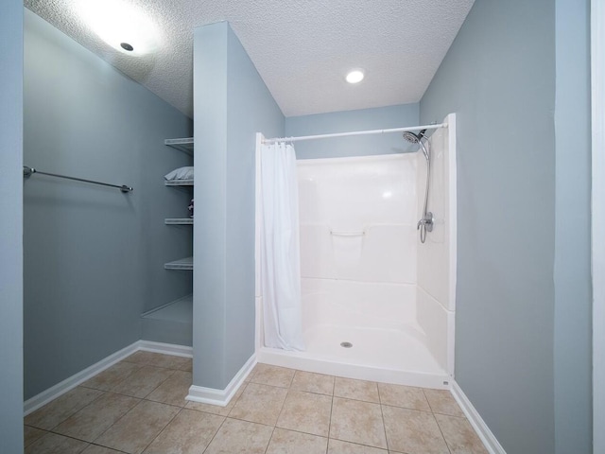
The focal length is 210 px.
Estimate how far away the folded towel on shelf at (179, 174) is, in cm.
195.0
